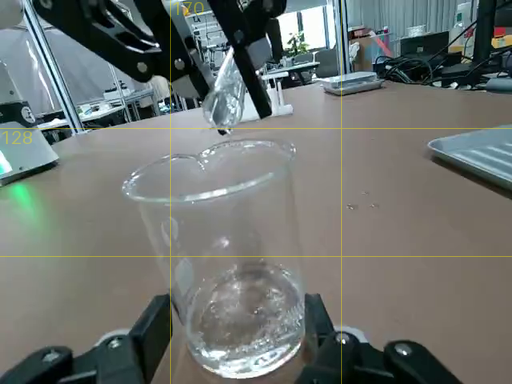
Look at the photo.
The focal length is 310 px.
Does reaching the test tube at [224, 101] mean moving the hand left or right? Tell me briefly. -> The test tube at [224, 101]? left.
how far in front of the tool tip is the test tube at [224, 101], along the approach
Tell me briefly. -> 10.0 cm forward.
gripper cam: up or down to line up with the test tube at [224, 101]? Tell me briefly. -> Shift up, then it points at the test tube at [224, 101].
